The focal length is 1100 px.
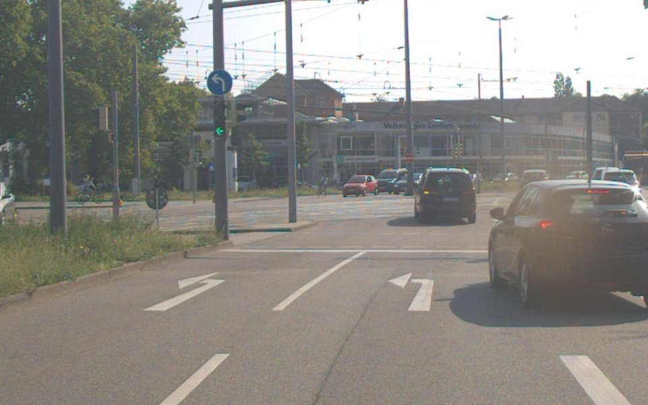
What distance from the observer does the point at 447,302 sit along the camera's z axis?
1325 cm

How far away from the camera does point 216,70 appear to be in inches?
1021

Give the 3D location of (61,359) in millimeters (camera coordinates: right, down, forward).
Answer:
(-2148, 1226, 9295)

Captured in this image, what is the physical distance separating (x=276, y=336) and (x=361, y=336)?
0.79 m

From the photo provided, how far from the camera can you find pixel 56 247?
17.8m

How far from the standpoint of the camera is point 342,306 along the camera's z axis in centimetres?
1266

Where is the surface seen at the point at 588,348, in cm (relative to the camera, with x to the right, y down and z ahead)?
(232, 122, 949)

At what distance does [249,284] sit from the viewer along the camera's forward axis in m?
15.4

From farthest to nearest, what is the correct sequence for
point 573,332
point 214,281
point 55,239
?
point 55,239
point 214,281
point 573,332

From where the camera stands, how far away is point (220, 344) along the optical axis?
32.7 feet

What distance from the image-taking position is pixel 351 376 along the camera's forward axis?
840cm

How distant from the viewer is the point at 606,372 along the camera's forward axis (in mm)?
8346

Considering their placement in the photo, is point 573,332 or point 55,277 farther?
point 55,277

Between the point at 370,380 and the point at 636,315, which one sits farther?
the point at 636,315

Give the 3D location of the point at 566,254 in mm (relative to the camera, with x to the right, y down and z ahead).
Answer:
(2565, 521, 11459)

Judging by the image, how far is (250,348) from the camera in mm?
9676

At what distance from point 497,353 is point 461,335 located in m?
1.09

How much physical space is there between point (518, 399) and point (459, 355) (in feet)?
5.74

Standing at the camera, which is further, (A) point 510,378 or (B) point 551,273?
(B) point 551,273

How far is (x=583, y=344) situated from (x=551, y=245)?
1.76 meters

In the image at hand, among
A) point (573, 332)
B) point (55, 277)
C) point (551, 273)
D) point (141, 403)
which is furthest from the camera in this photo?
point (55, 277)

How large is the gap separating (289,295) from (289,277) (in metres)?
2.35

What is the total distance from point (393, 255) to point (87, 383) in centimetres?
1316
